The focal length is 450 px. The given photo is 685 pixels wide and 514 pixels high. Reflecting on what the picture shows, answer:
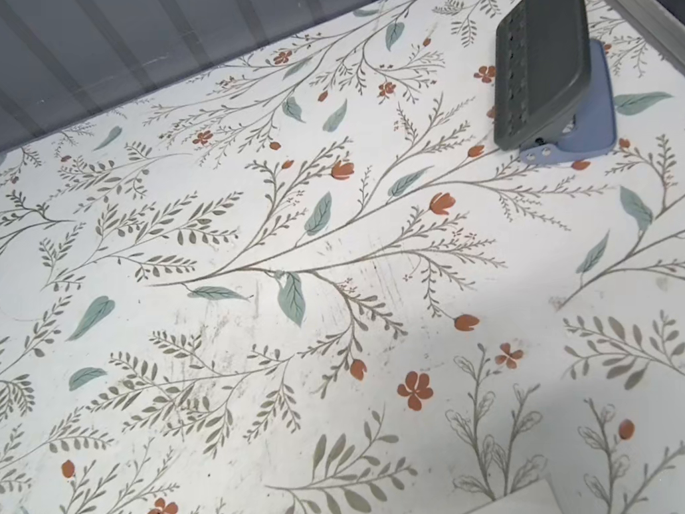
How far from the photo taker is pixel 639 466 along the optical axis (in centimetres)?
15.0

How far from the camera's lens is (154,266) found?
1.001 feet

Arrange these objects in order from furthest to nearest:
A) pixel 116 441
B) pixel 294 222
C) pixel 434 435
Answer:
1. pixel 294 222
2. pixel 116 441
3. pixel 434 435

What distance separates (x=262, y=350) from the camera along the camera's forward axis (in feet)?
0.797

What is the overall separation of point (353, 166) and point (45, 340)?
0.683ft

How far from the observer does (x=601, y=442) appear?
15.9 cm

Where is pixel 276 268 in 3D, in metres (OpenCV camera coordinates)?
(-0.036, 0.007, 0.272)

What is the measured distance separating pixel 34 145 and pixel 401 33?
1.043ft

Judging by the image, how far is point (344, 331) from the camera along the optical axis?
0.760ft

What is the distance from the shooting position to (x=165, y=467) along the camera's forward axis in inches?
8.83

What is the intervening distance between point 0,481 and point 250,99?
272 mm

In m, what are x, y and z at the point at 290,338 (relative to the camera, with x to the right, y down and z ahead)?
(-0.026, 0.041, 0.240)

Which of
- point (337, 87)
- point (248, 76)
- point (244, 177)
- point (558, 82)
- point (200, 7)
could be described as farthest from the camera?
point (200, 7)

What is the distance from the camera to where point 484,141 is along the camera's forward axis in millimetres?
273

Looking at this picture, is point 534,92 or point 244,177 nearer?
point 534,92

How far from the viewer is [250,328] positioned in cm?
25.3

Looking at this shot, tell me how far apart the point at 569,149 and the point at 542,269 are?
75 mm

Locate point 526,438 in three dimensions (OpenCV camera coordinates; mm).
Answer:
(77, 71, 171)

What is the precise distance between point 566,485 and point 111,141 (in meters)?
0.399

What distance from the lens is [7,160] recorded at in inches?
17.25

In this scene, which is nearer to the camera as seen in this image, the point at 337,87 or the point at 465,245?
the point at 465,245

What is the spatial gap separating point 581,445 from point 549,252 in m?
0.092

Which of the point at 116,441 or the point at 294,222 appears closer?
the point at 116,441
